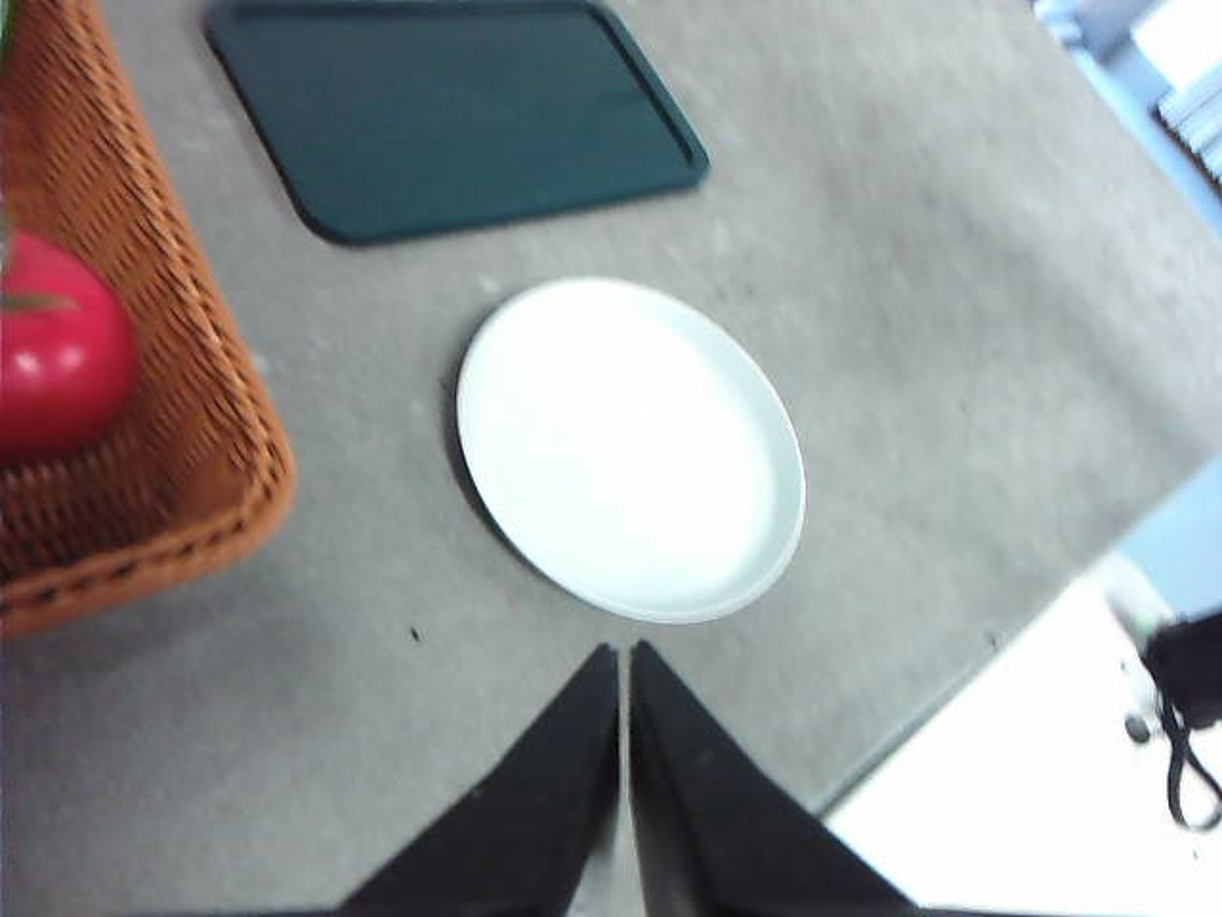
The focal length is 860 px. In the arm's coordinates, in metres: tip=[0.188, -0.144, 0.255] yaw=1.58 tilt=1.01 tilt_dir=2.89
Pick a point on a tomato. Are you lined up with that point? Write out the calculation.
Tomato: pixel (65, 329)
Where the gripper would land if lowered vertically: (376, 899)
Error right in the picture ≈ -0.131 m
Error up in the picture ≈ 0.141 m
Picture right, in the arm's axes = (cos(yaw), sin(yaw)) = (cos(1.58), sin(1.58)) = (-0.009, 1.000)
Picture up, in the arm's axes = (-sin(yaw), cos(yaw)) = (-1.000, -0.009)
Move = error right × picture right + error up × picture up = -0.131 × (-0.009, 1.000) + 0.141 × (-1.000, -0.009) = (-0.140, -0.132) m
Target = tip + move = (0.188, -0.144) + (-0.140, -0.132) = (0.048, -0.276) m
Distance to move = √((-0.140)² + (-0.132)²) = 0.192 m
Lined up (within 0.02 m)? 0.192 ≥ 0.02, so no
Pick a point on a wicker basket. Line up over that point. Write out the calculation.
Wicker basket: pixel (184, 488)
Where the gripper would land if lowered vertically: (376, 899)
Error right in the picture ≈ -0.095 m
Error up in the picture ≈ 0.128 m
Picture right, in the arm's axes = (cos(yaw), sin(yaw)) = (cos(1.58), sin(1.58)) = (-0.009, 1.000)
Picture up, in the arm's axes = (-sin(yaw), cos(yaw)) = (-1.000, -0.009)
Move = error right × picture right + error up × picture up = -0.095 × (-0.009, 1.000) + 0.128 × (-1.000, -0.009) = (-0.127, -0.096) m
Target = tip + move = (0.188, -0.144) + (-0.127, -0.096) = (0.061, -0.240) m
Distance to move = √((-0.127)² + (-0.096)²) = 0.159 m
Lined up before moving (within 0.02 m)? 0.159 ≥ 0.02, so no
